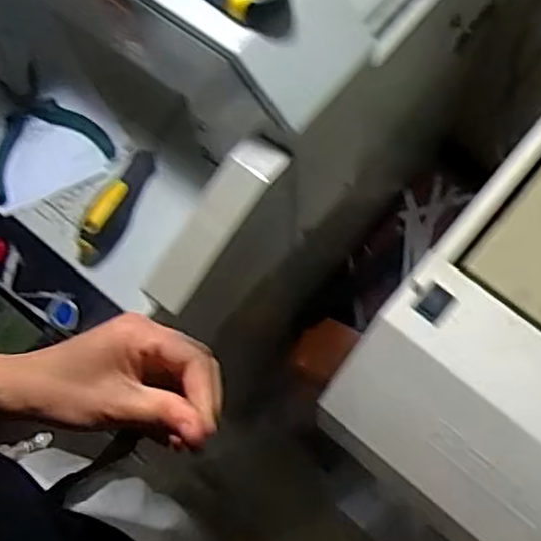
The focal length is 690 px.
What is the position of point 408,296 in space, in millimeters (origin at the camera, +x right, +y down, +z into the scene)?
(117, 22, 582)

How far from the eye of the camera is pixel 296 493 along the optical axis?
1.36m

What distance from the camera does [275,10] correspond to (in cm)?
46.6

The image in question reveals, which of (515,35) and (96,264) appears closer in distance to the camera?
(96,264)

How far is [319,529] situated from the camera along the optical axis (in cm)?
134.5

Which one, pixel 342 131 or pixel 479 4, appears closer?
pixel 342 131

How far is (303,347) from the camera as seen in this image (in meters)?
1.18

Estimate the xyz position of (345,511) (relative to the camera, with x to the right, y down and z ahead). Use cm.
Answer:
(14.3, 46.1, 132.9)

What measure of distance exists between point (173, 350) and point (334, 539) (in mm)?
1077

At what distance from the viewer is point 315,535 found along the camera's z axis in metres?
1.34

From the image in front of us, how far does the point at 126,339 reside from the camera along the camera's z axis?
0.39m

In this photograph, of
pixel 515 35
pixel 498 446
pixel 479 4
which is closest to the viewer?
pixel 498 446

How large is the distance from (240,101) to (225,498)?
3.188ft

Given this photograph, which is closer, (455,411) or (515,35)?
(455,411)

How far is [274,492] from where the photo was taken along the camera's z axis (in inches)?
53.76

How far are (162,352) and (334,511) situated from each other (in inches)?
41.37

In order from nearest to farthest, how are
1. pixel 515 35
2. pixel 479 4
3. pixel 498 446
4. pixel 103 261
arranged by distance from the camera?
pixel 498 446 < pixel 103 261 < pixel 479 4 < pixel 515 35

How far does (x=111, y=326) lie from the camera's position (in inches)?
15.68

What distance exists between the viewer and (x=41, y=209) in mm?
644

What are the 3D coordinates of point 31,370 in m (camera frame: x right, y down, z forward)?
(-0.136, 0.056, 0.396)

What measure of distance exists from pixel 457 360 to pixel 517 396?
5.4cm

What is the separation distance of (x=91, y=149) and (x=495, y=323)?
40.3 centimetres

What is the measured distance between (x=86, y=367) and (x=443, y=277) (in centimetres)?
32.1
